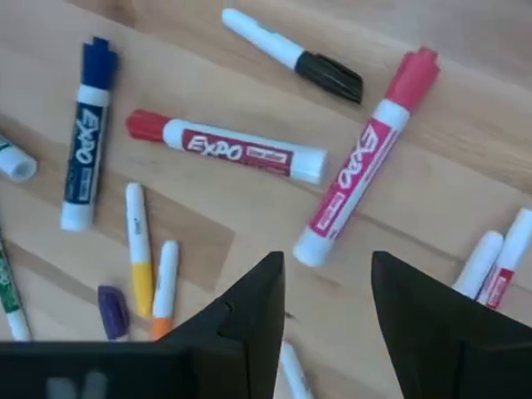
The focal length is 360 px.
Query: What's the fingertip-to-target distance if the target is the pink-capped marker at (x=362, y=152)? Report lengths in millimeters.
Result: 81
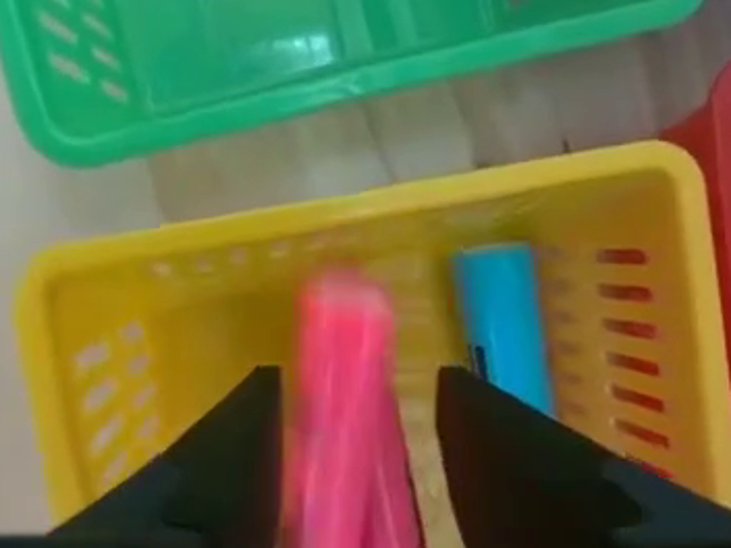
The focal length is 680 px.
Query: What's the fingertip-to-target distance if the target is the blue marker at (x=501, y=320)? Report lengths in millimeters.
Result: 51
